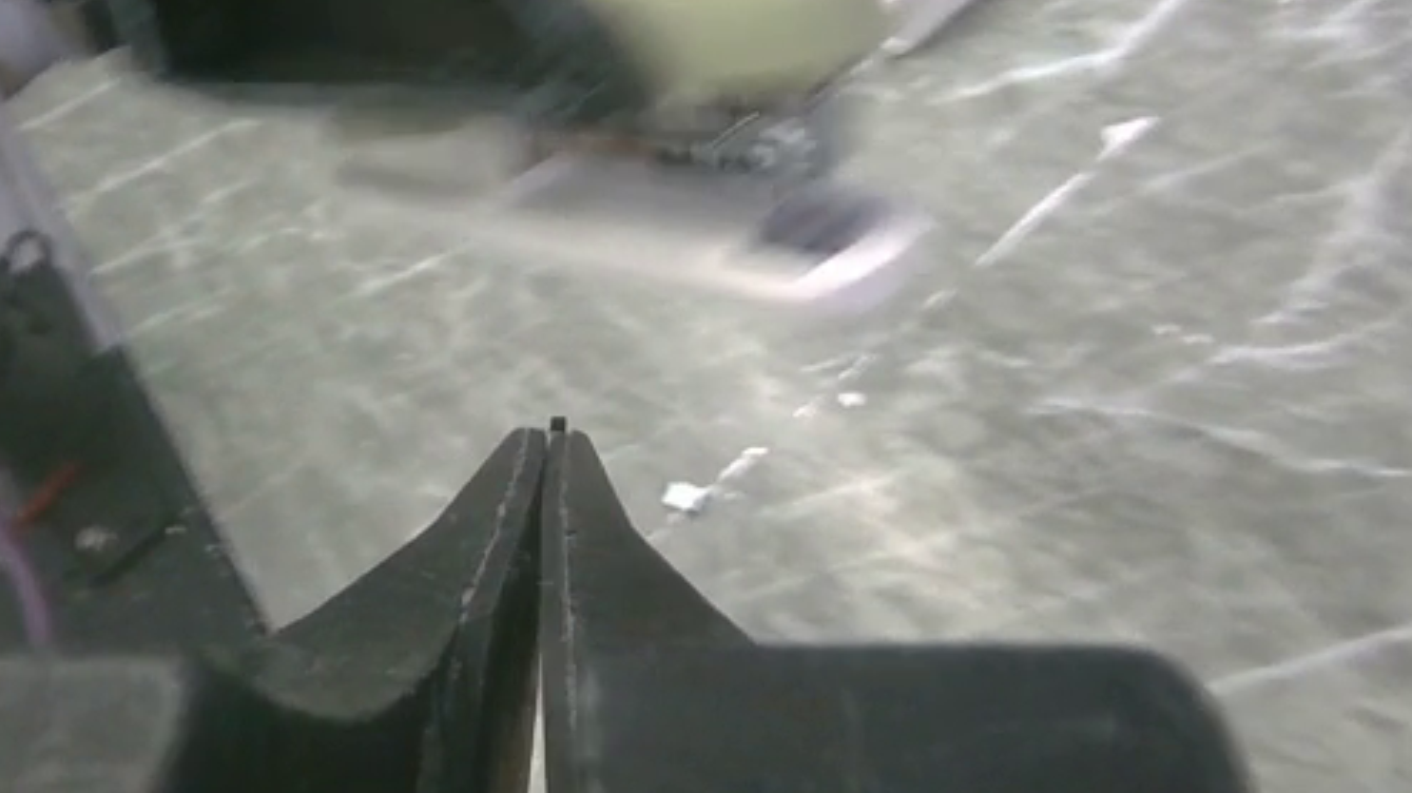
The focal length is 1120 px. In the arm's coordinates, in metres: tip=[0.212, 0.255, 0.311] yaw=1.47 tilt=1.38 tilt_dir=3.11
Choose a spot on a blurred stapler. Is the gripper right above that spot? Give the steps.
Blurred stapler: at (723, 9)
Spot straight below the gripper: (851, 748)
Error right in the image: about 0.033 m (measured in the arm's xy plane; from this camera angle, the point appears left of the landing spot)
Error up in the image: about 0.046 m
Image right, in the arm's axes = (cos(yaw), sin(yaw)) = (cos(1.47), sin(1.47)) = (0.101, 0.995)
Image up, in the arm's axes = (-sin(yaw), cos(yaw)) = (-0.995, 0.101)
Move = error right * image right + error up * image up = 0.033 * (0.101, 0.995) + 0.046 * (-0.995, 0.101) = (-0.042, 0.037) m
Goal = tip + move = (0.212, 0.255) + (-0.042, 0.037) = (0.170, 0.292) m
Distance to move = sqrt((-0.042)^2 + 0.037^2) = 0.056 m
Lined up (within 0.02 m)? 0.056 >= 0.02, so no
